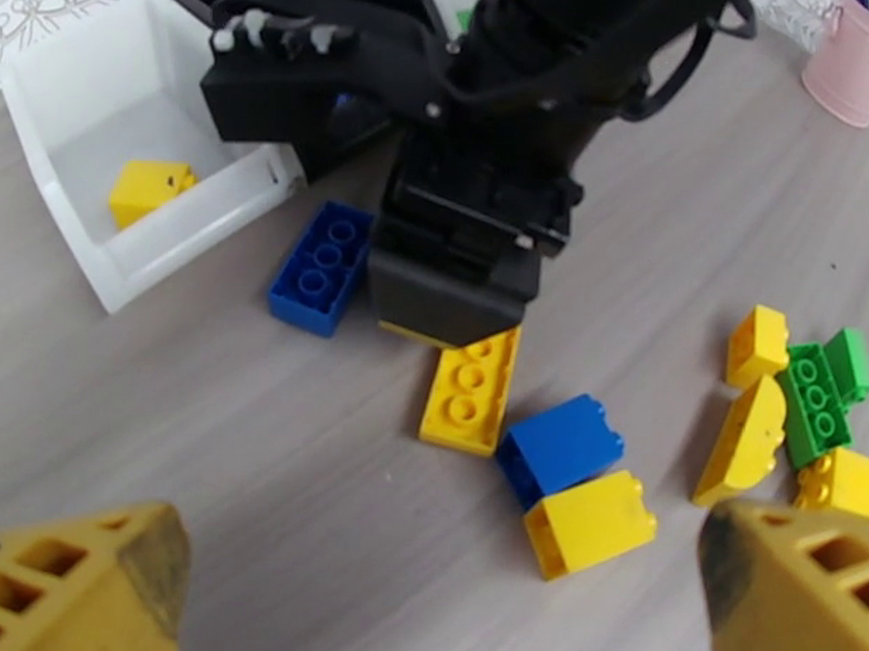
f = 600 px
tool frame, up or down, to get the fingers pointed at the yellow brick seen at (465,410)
down
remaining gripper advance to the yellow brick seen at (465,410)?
0.134 metres
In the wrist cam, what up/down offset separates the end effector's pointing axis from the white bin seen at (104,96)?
0.026 metres up
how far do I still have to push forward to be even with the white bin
0.298 metres
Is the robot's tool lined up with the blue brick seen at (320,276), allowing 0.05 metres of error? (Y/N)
N
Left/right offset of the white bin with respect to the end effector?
0.219 metres to the left
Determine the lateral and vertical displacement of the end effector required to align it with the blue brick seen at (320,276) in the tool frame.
0.051 metres to the left / 0.046 metres down
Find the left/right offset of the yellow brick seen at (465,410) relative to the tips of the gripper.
0.015 metres to the right
